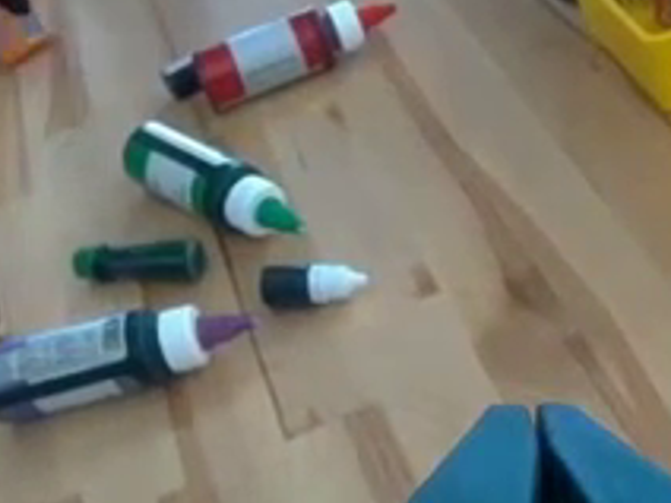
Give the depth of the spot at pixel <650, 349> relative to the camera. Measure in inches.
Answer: Measured from the camera, the spot at pixel <650, 349> is 16.1 in away.
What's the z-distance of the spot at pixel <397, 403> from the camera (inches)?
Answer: The distance from the camera to the spot at pixel <397, 403> is 16.8 in.
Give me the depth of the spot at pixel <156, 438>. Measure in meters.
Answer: The distance from the camera to the spot at pixel <156, 438> is 0.449 m.
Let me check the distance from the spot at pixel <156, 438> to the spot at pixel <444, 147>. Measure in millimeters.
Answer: The direct distance between the spot at pixel <156, 438> and the spot at pixel <444, 147> works out to 206 mm.
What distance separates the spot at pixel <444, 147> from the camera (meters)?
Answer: Seen from the camera, the spot at pixel <444, 147> lies at a depth of 0.531 m.
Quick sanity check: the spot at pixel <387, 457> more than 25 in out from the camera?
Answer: no
